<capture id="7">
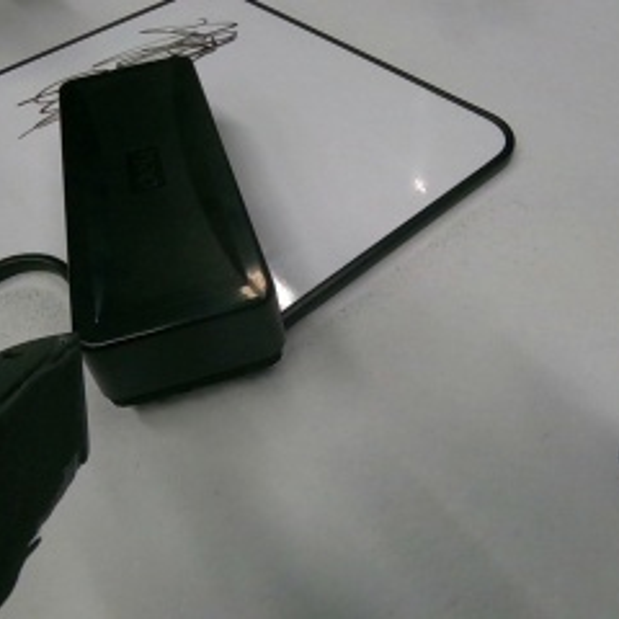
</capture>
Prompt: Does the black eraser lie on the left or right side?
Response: left

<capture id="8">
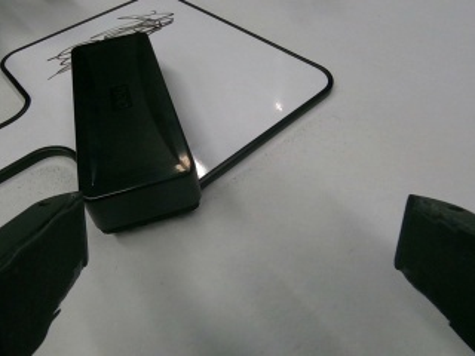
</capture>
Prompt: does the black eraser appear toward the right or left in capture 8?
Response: left

